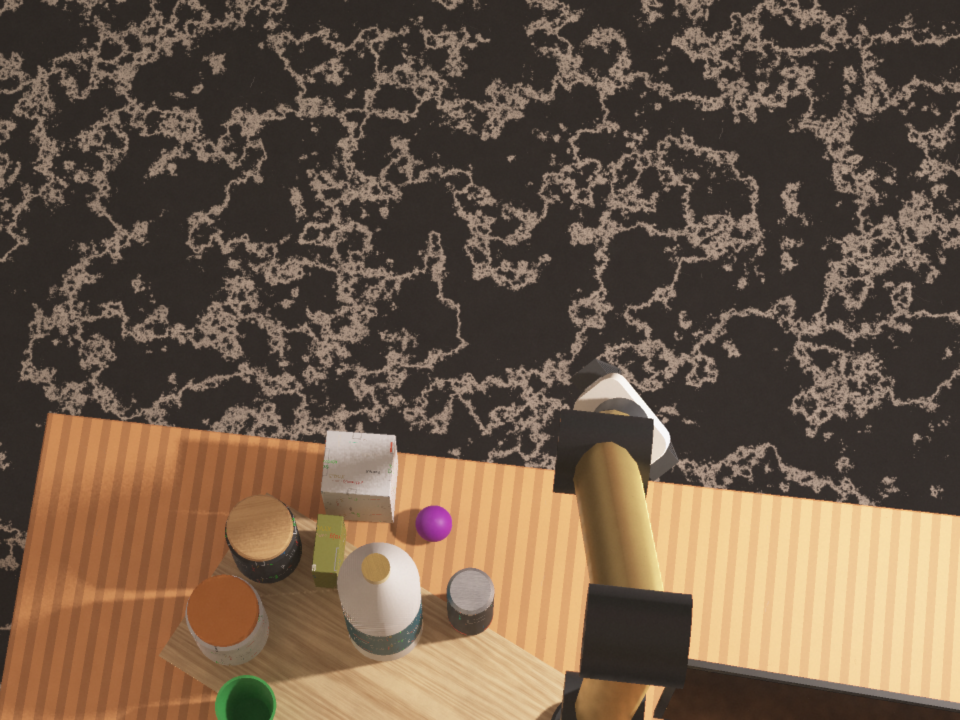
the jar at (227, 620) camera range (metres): 2.81
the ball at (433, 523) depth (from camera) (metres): 2.92
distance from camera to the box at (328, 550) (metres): 2.86
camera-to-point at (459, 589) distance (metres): 2.80
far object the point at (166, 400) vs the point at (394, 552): point at (166, 400)
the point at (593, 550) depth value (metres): 2.19
